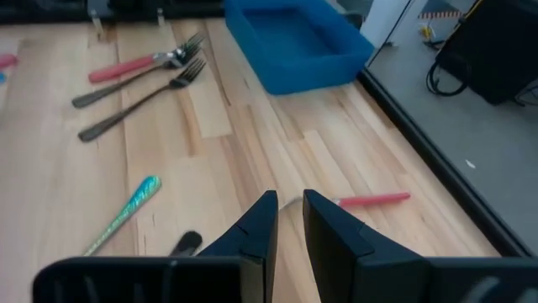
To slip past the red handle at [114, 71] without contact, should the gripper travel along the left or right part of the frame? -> Right.
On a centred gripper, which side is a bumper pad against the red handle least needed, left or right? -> Right.
